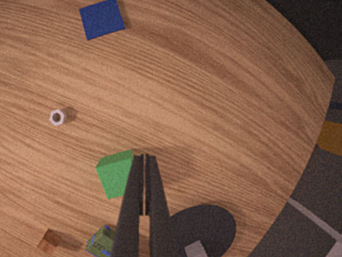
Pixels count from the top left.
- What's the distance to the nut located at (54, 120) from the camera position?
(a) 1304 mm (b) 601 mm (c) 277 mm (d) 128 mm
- c
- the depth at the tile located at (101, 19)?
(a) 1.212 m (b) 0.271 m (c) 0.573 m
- b
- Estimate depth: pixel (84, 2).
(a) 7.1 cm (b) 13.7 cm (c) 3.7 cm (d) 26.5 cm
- d
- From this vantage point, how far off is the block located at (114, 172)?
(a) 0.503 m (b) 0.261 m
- b
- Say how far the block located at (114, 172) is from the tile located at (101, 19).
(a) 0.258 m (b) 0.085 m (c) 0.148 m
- a
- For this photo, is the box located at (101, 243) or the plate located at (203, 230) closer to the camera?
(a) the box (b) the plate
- a
